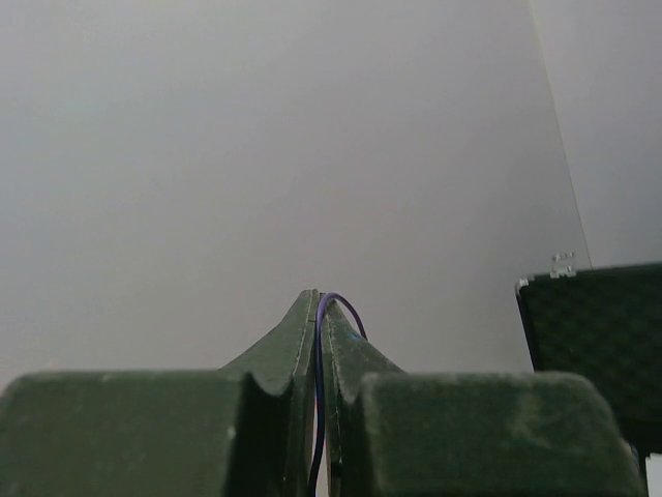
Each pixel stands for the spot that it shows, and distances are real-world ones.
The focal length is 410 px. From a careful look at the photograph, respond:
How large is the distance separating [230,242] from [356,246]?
6.01 inches

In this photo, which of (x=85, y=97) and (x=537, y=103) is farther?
(x=537, y=103)

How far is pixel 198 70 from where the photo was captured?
40.1 centimetres

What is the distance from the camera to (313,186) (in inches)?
18.25

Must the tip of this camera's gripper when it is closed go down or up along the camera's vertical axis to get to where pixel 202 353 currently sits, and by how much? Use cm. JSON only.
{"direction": "down", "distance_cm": 9.1}

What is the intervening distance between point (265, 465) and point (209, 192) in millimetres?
400

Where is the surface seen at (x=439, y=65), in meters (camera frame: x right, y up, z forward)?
(0.147, 0.235, 0.509)

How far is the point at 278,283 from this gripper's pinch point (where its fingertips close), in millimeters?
316

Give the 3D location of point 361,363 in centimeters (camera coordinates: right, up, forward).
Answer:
(0.8, -2.2, 8.1)

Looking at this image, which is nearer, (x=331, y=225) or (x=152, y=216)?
(x=152, y=216)

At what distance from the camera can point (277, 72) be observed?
43.2 cm

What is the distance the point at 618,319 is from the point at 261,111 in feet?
1.545

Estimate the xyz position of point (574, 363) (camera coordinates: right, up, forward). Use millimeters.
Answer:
(324, -143, 516)

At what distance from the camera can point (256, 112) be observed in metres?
0.428

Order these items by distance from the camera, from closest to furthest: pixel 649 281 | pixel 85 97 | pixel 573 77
pixel 85 97, pixel 649 281, pixel 573 77

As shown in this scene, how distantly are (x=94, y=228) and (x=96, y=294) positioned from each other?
0.209ft

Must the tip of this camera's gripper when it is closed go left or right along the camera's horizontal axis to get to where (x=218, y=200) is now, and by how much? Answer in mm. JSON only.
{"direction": "left", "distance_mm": 107}

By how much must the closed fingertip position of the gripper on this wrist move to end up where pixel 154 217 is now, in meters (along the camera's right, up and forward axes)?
(-0.165, 0.052, 0.251)

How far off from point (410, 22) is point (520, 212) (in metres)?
0.309

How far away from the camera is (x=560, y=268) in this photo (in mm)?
499

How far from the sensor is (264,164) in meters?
0.438

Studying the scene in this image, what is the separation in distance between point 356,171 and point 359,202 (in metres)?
0.037

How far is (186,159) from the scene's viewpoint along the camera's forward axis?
406mm

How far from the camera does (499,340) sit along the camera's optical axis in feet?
2.025

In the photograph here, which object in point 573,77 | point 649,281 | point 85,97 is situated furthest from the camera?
point 573,77

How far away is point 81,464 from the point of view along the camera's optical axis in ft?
0.096

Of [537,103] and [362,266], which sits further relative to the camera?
[537,103]
